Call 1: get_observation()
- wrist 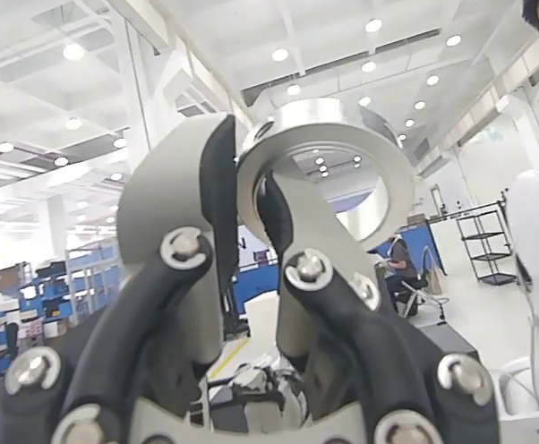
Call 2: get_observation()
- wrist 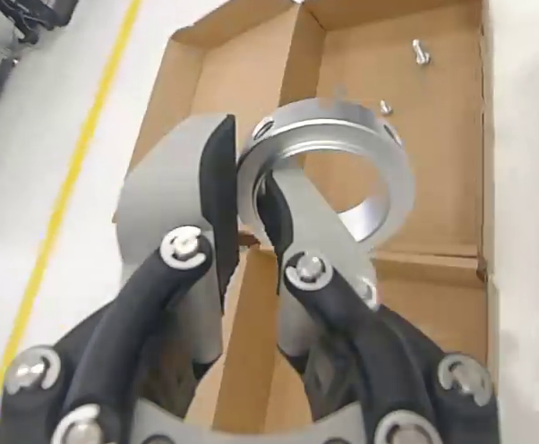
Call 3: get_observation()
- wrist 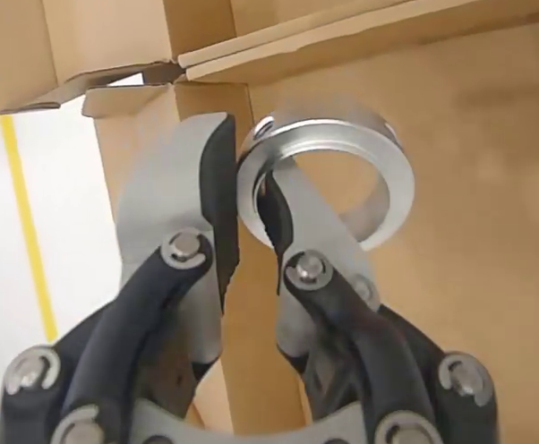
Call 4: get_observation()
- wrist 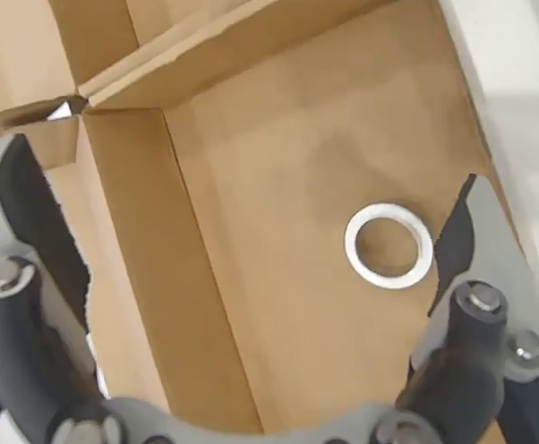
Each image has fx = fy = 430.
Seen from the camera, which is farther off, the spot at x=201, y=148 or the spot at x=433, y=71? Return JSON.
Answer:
{"result": "spot at x=201, y=148"}
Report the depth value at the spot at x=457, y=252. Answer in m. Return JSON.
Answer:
{"result_m": 0.11}
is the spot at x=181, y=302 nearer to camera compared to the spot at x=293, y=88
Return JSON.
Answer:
{"result": false}
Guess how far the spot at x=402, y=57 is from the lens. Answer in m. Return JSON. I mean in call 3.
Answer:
{"result_m": 0.25}
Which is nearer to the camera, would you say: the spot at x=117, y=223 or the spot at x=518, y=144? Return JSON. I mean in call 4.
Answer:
{"result": "spot at x=518, y=144"}
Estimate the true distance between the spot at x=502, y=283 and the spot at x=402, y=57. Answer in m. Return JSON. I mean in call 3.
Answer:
{"result_m": 0.14}
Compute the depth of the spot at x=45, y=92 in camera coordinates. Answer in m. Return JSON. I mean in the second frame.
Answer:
{"result_m": 2.46}
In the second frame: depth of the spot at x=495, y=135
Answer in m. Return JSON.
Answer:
{"result_m": 0.43}
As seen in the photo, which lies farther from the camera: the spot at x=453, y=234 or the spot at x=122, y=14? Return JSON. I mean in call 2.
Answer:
{"result": "spot at x=122, y=14"}
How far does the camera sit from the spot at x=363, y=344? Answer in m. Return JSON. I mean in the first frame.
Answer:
{"result_m": 0.08}
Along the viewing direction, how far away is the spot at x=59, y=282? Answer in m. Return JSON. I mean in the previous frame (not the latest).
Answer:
{"result_m": 1.78}
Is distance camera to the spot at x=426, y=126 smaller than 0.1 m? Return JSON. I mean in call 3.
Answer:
{"result": false}
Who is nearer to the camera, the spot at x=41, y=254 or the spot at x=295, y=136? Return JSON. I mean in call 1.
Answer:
{"result": "spot at x=295, y=136"}
